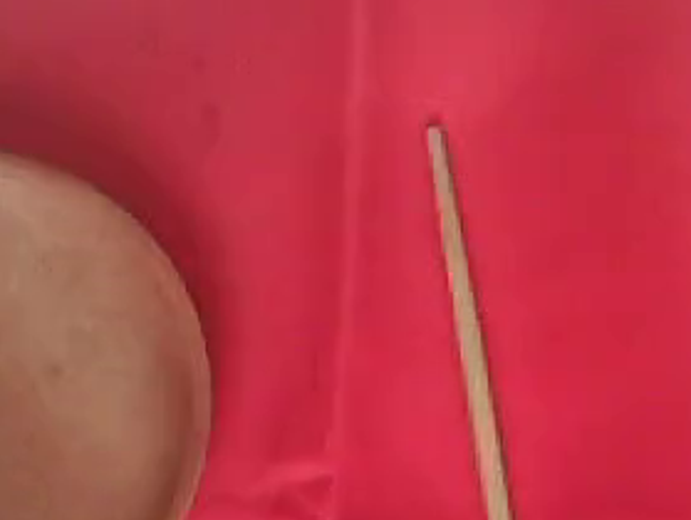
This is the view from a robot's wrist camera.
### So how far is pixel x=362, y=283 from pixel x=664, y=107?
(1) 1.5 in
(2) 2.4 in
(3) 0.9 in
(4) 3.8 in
(4)

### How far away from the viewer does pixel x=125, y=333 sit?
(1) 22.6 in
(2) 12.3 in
(2)

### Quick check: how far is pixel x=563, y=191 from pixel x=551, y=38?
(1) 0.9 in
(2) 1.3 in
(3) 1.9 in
(3)

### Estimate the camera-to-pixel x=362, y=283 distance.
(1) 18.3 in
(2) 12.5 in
(2)

